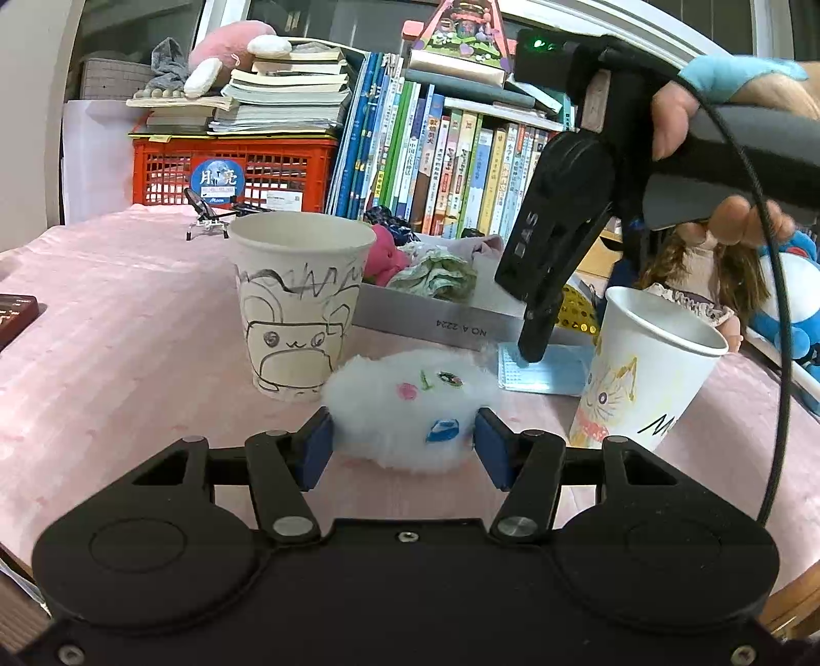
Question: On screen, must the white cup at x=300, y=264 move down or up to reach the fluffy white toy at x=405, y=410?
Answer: down

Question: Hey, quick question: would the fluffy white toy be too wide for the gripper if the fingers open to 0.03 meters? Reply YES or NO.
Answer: YES

